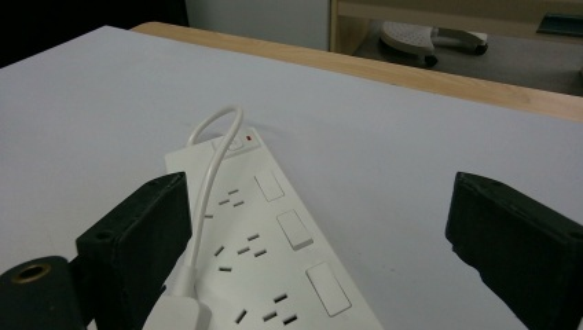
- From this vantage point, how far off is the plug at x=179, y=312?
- about 14.8 centimeters
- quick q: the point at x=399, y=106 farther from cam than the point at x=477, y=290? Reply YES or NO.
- YES
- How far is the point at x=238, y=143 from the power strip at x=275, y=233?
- about 9.7 centimeters
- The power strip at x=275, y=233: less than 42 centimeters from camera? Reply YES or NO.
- YES
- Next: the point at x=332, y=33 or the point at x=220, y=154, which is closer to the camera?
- the point at x=220, y=154
